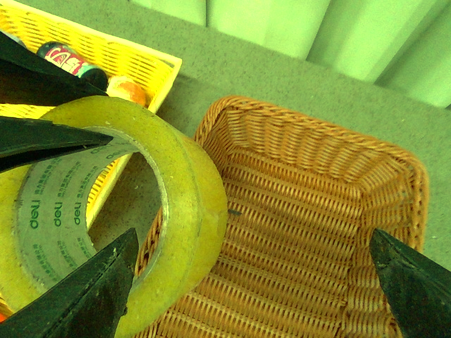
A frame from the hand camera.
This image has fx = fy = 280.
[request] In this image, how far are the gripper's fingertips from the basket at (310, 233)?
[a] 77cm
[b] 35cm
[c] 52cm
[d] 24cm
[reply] d
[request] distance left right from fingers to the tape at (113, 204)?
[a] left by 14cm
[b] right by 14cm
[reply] a
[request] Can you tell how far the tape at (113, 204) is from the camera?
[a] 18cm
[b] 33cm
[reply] b
